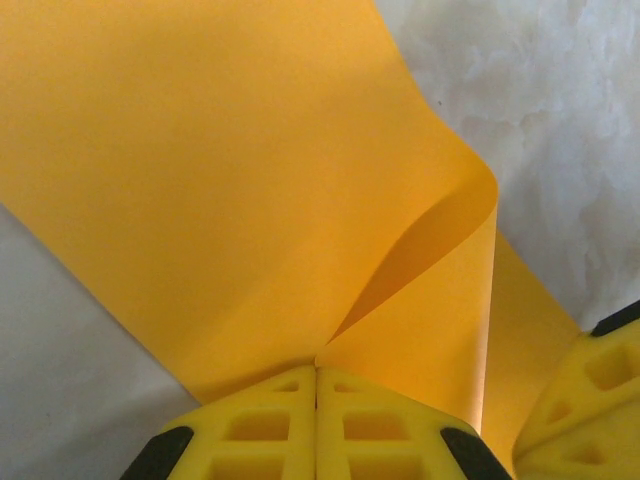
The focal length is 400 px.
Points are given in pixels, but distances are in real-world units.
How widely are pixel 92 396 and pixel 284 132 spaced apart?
0.223 ft

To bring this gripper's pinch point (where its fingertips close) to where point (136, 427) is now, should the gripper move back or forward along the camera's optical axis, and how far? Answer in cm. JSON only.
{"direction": "back", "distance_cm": 1.7}

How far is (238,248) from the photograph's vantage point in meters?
0.087

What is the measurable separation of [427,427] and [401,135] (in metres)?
0.077

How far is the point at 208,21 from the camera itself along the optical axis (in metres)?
0.084

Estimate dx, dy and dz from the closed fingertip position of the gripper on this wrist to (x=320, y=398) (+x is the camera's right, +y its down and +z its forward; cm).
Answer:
(0.1, -0.5, -1.9)

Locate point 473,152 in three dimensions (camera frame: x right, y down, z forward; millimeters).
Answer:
(51, -29, 125)

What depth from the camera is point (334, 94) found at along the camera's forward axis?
0.100 meters

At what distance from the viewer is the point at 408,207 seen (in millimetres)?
111

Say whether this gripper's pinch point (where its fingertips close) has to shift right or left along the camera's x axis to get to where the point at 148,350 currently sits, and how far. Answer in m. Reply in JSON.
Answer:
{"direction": "left", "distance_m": 0.034}

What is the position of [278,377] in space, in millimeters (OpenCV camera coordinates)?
(-7, 29, 84)

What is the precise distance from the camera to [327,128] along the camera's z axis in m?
0.099

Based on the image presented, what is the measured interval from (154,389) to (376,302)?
0.183ft

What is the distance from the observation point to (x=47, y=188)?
0.070 m

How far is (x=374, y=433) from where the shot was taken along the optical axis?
0.239 ft

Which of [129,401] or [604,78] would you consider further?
[604,78]

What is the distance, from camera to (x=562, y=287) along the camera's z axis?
151mm

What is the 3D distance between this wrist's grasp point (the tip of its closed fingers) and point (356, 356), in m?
0.013

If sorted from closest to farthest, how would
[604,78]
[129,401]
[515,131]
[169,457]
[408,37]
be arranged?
[169,457] → [129,401] → [408,37] → [515,131] → [604,78]

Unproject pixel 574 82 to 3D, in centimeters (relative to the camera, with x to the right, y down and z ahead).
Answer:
(10.5, -6.5, 15.7)

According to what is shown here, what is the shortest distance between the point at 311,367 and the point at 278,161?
0.158ft

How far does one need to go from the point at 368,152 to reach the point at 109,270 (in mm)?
68

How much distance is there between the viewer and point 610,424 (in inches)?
2.69

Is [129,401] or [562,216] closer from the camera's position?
[129,401]

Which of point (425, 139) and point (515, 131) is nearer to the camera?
point (425, 139)

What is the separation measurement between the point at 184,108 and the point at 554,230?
0.453 feet

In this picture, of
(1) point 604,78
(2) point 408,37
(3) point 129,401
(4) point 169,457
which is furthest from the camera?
(1) point 604,78
